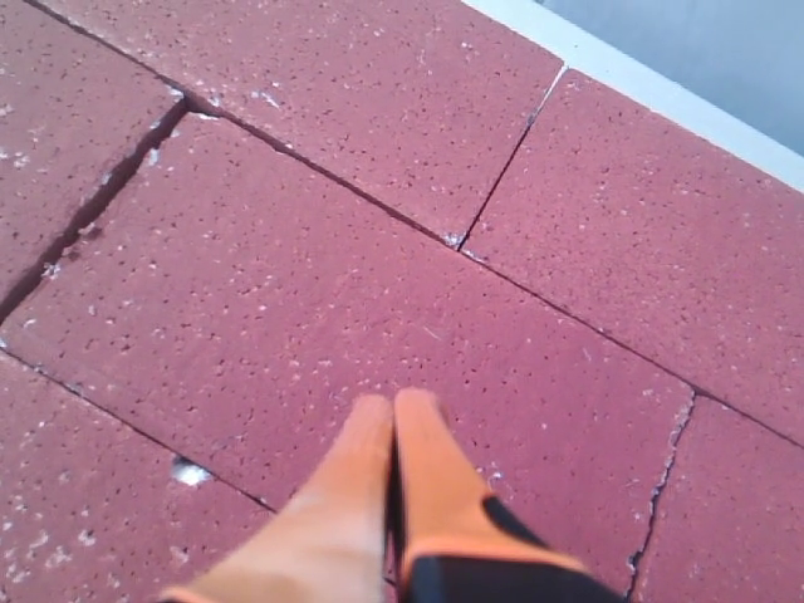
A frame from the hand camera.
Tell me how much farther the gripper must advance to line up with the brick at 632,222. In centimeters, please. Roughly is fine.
About 16 cm along the axis.

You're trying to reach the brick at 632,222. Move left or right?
For the brick at 632,222, it's right.

